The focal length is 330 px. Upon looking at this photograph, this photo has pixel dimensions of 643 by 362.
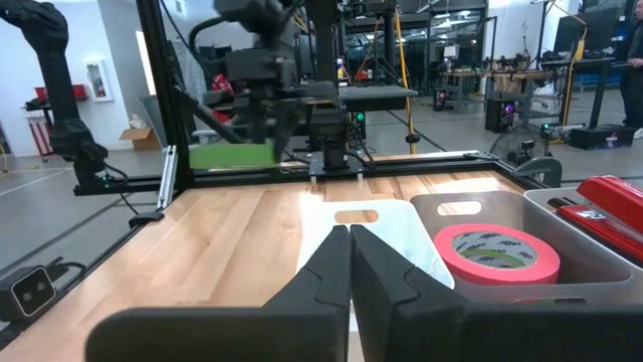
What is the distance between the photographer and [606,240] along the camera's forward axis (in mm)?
295

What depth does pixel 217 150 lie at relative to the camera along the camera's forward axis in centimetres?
42.8

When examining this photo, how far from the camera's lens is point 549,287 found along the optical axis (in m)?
0.249

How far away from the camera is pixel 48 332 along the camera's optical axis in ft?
1.147

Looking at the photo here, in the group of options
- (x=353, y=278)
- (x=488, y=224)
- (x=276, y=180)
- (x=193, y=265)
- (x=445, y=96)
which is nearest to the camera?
(x=353, y=278)

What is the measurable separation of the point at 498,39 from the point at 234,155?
5.172 meters

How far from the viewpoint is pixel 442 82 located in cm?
499.9

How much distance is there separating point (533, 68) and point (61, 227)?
503.9 cm

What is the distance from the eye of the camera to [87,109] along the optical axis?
4.345m

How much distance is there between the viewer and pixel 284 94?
420 mm

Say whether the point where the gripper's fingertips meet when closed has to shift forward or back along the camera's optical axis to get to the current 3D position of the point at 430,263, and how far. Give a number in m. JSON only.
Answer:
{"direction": "forward", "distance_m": 0.193}

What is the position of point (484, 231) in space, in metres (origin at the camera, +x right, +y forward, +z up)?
(0.195, 0.383, -0.057)

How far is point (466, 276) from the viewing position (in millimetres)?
314

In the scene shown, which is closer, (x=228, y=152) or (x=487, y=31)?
(x=228, y=152)

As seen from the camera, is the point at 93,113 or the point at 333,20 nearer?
the point at 333,20

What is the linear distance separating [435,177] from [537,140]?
8.310 feet

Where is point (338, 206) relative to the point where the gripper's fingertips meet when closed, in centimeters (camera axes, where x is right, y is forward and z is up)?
(1.4, 32.2, -1.2)

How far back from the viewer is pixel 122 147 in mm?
4586

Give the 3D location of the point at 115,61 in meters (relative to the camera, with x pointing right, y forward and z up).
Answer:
(-2.693, 4.250, 1.601)

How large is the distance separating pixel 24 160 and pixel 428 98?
5.953m

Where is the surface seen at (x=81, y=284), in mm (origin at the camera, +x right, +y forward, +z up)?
(-318, 432, -134)

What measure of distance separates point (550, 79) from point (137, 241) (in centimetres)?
432.4

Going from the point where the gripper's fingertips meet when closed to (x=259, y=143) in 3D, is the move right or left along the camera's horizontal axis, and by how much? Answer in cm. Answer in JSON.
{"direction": "left", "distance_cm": 9.1}

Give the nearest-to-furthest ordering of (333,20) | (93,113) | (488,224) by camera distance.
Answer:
(488,224), (333,20), (93,113)

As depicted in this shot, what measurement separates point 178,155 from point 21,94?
193.39 inches

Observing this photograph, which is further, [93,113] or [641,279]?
[93,113]

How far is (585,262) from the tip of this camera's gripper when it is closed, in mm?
308
